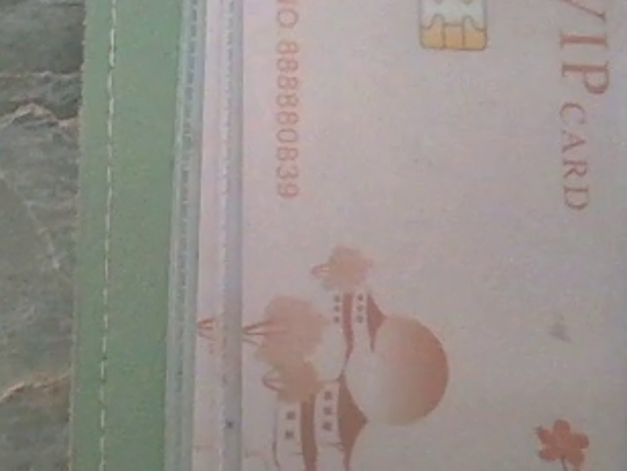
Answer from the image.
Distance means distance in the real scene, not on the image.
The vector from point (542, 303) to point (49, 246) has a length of 64 mm.
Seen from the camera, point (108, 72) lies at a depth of 110 mm.
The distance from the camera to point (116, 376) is 101 mm.
